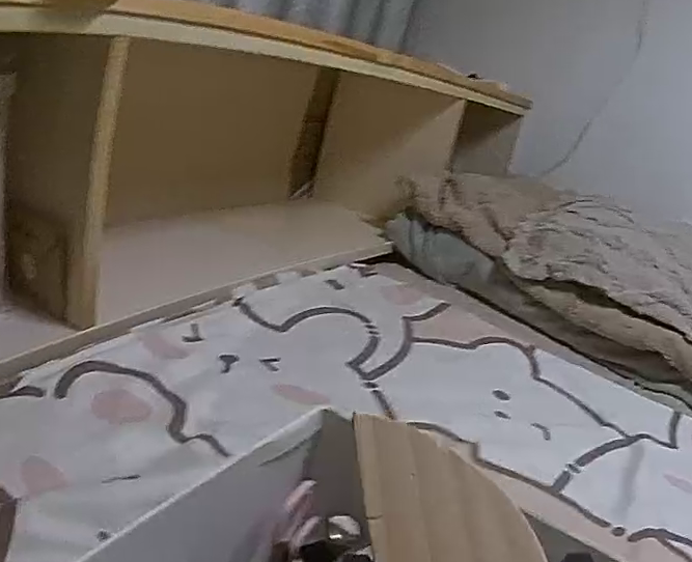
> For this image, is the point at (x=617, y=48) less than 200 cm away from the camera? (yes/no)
yes
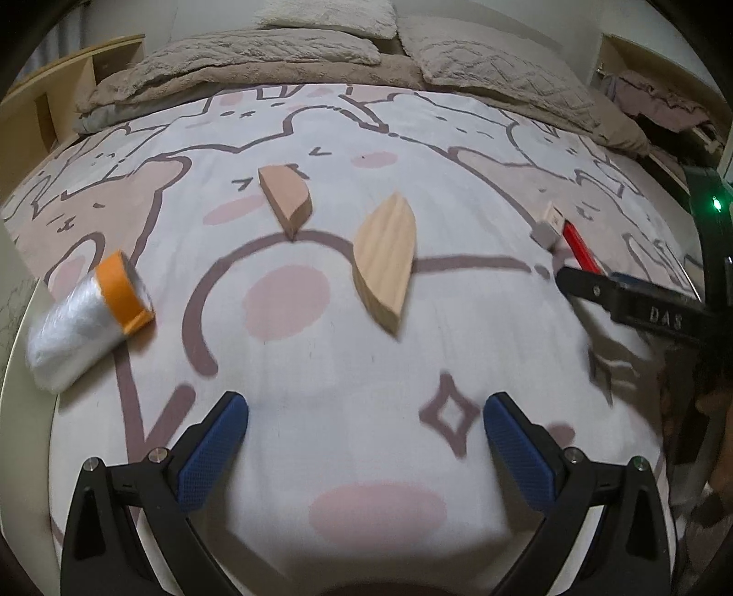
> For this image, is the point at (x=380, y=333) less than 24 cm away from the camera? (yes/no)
yes
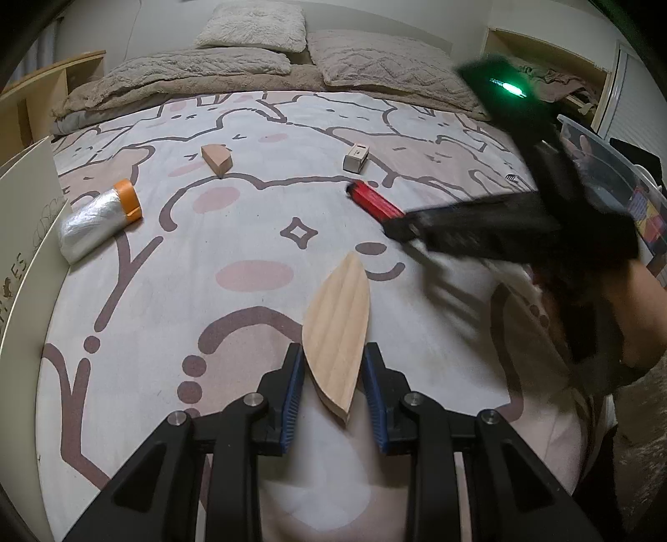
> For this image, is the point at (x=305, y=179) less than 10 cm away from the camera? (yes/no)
no
